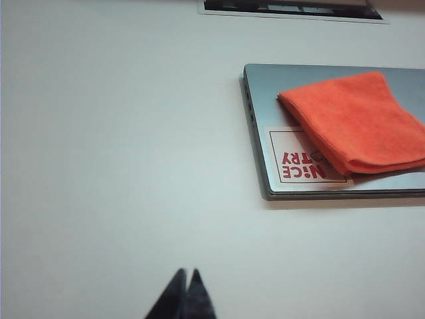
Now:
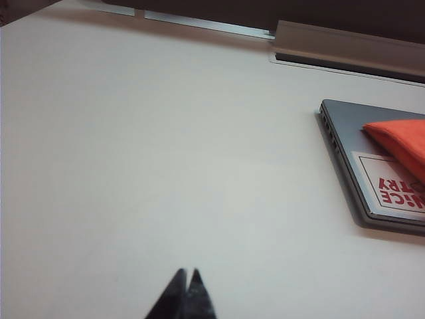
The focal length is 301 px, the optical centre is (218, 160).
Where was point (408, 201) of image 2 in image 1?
[305, 173]
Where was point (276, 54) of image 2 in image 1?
[205, 1]
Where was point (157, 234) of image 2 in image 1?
[88, 244]
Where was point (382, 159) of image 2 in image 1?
[290, 130]
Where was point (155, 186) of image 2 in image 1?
[83, 194]
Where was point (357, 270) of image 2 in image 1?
[258, 243]
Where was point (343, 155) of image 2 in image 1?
[256, 132]
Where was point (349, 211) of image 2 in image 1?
[258, 187]
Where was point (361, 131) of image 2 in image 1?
[276, 100]
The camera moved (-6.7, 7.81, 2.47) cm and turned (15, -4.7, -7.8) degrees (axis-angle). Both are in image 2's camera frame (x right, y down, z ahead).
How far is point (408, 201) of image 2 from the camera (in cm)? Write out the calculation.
Same point in image 1: (305, 173)
Lens distortion: small
Corrected for the turn = (305, 173) rotated by (-15, 4.7, 7.8) degrees = (330, 271)
Shift in x = 330 - 408 = -78 px
Pixels from centre = 330 - 218 = 112 px
Depth = (focal length · move right - pixels from centre · move ahead) / shift = (301 · (-6.7) - 112 · 2.47) / (-78) = (-2016.7 - 276.64) / (-78) = -2293.34 / (-78) = 29.4 cm
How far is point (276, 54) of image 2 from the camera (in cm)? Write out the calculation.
Same point in image 1: (205, 1)
Lens distortion: small
Corrected for the turn = (205, 1) rotated by (-15, 4.7, 7.8) degrees = (244, 92)
Shift in y = 92 - 54 = 38 px
Pixels from centre = 92 - 160 = -68 px
Depth = (focal length · move down - pixels from centre · move ahead) / shift = (301 · 7.81 - (-68) · 2.47) / 38 = (2350.81 - (-167.96)) / 38 = 2518.77 / 38 = 66.3 cm
